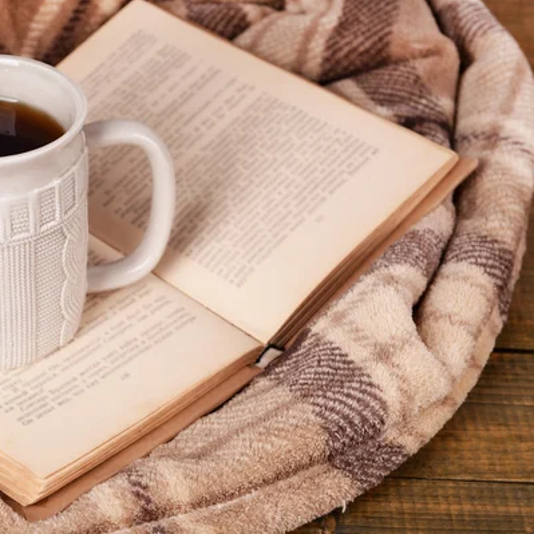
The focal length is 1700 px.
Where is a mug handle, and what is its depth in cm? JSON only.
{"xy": [157, 209], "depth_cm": 75.0}
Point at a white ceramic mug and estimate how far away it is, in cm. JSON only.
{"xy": [0, 218], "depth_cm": 67.1}
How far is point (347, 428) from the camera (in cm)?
69.8
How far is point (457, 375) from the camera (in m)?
0.728
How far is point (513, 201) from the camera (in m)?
0.805
